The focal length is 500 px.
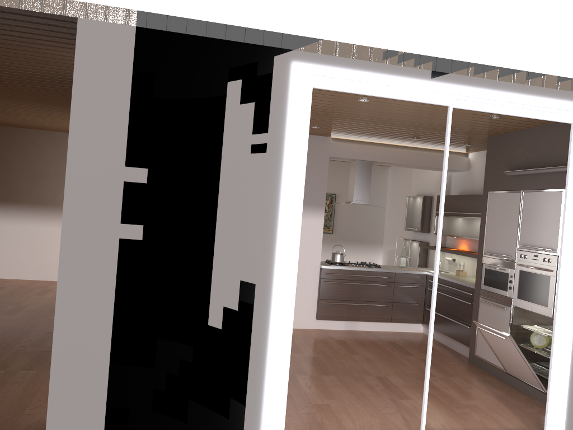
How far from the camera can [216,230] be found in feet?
10.6

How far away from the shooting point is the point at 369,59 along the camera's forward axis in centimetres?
341

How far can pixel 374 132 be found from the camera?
6.30 m

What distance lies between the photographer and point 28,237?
891 cm

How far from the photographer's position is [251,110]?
3.25 meters

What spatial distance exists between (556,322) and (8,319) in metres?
6.02

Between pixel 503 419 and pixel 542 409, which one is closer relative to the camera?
pixel 503 419

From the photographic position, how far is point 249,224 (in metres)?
3.27

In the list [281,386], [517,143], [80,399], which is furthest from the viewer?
[517,143]

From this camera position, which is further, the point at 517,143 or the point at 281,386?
the point at 517,143

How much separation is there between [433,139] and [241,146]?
12.8 feet

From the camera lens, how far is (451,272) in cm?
745

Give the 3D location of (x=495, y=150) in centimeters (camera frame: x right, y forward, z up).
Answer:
(243, 576, 74)

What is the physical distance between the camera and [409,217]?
8.45 meters

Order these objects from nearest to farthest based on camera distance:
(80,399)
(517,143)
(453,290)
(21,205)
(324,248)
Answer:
(80,399) < (517,143) < (453,290) < (21,205) < (324,248)

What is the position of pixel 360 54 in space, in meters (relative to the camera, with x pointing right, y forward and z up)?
(0.51, 3.39, 1.10)

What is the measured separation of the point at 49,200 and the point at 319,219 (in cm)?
516

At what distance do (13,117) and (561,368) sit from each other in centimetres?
780

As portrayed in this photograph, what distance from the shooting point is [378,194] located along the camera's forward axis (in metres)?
10.2

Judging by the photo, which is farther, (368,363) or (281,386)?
(368,363)

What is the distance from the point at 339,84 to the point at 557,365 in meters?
2.72

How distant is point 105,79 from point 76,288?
1.31m

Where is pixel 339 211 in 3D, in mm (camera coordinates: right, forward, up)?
(1084, 10067, 74)
